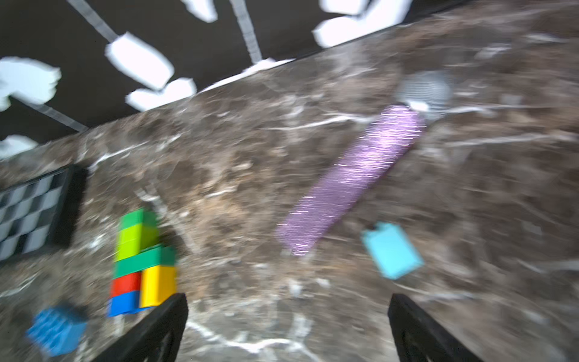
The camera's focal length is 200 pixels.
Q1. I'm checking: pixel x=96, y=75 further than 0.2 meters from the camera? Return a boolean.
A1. True

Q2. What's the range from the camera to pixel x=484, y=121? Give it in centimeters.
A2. Around 22.5 centimeters

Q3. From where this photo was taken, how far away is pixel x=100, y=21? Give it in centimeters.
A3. Around 30.1 centimeters

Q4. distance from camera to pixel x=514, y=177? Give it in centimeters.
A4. Around 19.9 centimeters

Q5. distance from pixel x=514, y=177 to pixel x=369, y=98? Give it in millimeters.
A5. Around 169 millimeters

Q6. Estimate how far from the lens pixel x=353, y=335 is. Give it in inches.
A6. Around 7.5 inches

